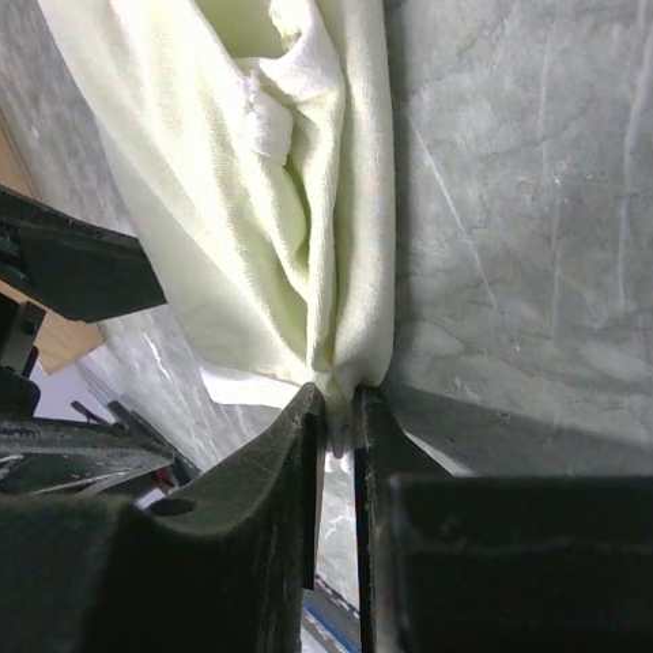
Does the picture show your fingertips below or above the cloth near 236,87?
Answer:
Below.
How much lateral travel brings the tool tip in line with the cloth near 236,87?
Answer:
Left: 1.4 centimeters.
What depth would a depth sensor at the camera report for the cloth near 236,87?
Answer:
Approximately 9.0 centimeters.
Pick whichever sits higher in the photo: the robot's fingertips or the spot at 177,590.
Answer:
The robot's fingertips.
